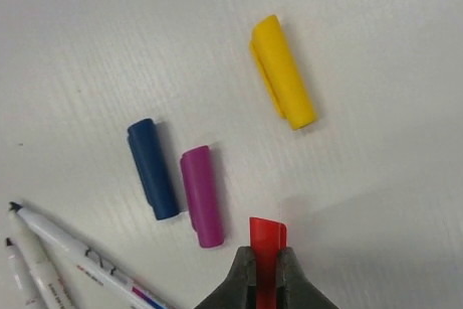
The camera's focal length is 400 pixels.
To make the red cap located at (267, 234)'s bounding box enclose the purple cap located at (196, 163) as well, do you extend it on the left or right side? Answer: Left
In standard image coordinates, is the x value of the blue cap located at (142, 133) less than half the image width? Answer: Yes
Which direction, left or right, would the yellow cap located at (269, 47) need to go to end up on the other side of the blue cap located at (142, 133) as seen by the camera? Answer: Left
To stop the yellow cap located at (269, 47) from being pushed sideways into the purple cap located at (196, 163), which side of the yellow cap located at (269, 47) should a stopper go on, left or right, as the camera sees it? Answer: Left
